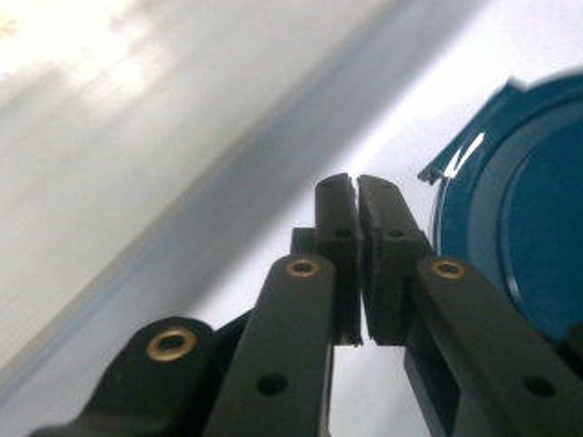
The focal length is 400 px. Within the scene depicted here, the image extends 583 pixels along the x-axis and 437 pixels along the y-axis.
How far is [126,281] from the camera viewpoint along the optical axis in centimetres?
20.8

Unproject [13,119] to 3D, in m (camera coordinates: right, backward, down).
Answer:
(-0.162, -0.243, -0.058)

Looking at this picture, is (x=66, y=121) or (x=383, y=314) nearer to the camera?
(x=383, y=314)

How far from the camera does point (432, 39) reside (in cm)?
24.2

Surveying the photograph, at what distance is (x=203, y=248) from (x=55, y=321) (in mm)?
73

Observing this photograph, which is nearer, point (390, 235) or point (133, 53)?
point (390, 235)

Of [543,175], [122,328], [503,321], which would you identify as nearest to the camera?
[503,321]

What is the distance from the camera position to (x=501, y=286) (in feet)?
0.32

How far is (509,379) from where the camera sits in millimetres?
48

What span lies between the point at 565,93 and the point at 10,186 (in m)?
0.26

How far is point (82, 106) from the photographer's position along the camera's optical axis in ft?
0.79

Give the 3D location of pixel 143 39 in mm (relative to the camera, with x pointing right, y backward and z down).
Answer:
(-93, -256, -113)

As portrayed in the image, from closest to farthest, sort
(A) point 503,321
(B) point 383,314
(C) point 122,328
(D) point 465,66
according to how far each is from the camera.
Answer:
(A) point 503,321 < (B) point 383,314 < (C) point 122,328 < (D) point 465,66

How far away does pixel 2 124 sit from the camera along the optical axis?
0.796 feet

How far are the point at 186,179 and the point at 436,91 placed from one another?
150 millimetres

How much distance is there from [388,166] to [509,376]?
0.562ft

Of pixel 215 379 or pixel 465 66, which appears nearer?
pixel 215 379

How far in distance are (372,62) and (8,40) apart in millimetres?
235

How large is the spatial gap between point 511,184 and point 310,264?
70 mm

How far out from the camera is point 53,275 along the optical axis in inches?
7.80

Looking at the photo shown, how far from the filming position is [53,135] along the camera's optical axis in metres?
0.23

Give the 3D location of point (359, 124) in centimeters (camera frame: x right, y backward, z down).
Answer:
(4.0, -22.4, -5.4)

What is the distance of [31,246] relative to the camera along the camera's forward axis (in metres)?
0.21
